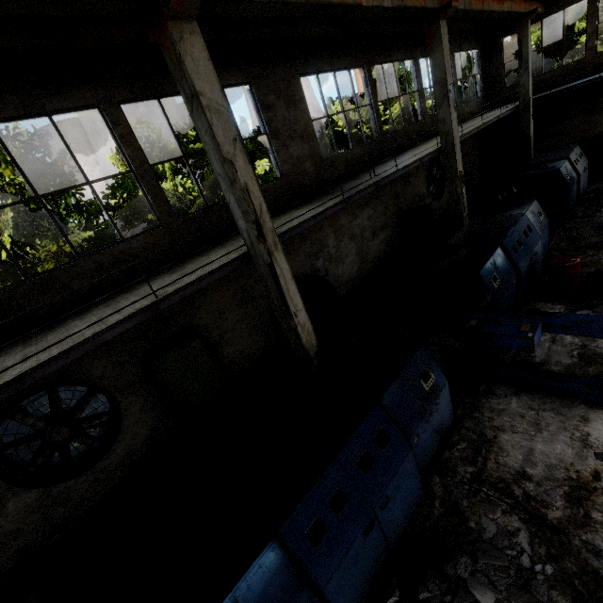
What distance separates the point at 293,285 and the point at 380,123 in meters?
9.98

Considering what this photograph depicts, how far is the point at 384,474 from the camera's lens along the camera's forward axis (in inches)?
162

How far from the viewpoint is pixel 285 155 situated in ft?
31.0

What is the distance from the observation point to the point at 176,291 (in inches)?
202

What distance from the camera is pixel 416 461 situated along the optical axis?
483 cm

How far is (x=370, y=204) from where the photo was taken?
492 inches

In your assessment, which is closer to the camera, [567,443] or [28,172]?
[567,443]

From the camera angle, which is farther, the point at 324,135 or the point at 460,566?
the point at 324,135

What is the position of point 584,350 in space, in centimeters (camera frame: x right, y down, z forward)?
(582, 100, 620)

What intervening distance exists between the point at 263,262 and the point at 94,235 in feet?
35.0

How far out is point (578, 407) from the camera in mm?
5223

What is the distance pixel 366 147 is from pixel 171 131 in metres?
7.73

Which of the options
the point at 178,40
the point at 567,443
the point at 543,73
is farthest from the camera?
the point at 543,73

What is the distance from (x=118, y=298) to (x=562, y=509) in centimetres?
811

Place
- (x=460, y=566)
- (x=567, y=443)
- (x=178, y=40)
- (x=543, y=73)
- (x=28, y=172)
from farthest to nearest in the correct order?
(x=543, y=73)
(x=28, y=172)
(x=567, y=443)
(x=178, y=40)
(x=460, y=566)

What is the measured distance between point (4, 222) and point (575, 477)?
14.5 m

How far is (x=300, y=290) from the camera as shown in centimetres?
915

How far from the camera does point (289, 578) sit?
3.31m

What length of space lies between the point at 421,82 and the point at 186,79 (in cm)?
1406

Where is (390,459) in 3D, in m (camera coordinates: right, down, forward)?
(1.25, 2.22, 4.23)

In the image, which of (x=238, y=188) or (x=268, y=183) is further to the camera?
(x=268, y=183)

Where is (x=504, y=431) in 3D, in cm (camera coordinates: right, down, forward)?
(356, 227, 529)

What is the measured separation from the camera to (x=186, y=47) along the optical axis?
4.42 metres
